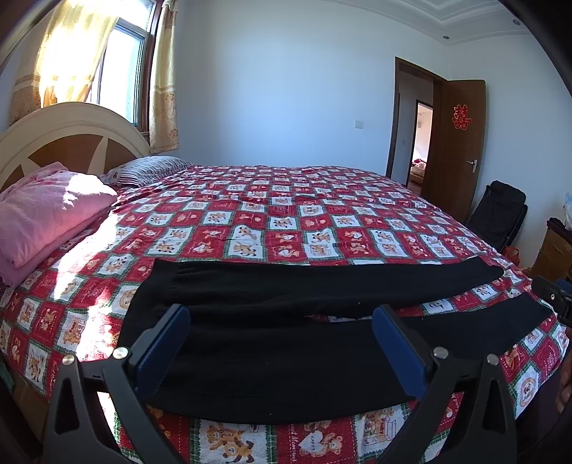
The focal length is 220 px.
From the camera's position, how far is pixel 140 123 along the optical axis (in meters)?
1.386

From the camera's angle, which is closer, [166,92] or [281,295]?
[281,295]

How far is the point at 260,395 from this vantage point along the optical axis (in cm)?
19.8

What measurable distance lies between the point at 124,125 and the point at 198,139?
1.113 metres

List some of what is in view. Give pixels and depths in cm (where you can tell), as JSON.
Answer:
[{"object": "striped pillow", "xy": [150, 170], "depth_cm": 106.2}, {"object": "pink folded quilt", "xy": [43, 211]}, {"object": "red patterned bedspread", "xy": [286, 221], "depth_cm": 64.1}, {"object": "headboard", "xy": [68, 143]}]

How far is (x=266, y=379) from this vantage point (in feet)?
0.708

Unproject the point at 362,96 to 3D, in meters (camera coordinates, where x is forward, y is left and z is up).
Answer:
(1.922, -0.941, 1.656)

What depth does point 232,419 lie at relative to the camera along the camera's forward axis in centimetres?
17.0

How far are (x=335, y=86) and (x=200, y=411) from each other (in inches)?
103.97

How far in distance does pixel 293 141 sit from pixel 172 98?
4.347 feet

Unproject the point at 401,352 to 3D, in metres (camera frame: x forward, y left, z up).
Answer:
(0.076, -0.053, -0.047)

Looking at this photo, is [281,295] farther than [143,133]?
No

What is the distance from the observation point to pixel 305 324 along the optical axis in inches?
11.48

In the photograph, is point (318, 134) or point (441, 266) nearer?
point (441, 266)

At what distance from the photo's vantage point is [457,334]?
254 millimetres

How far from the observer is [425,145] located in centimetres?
349.7

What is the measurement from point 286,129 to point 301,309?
2243 millimetres

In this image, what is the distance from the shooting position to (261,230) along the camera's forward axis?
583 millimetres
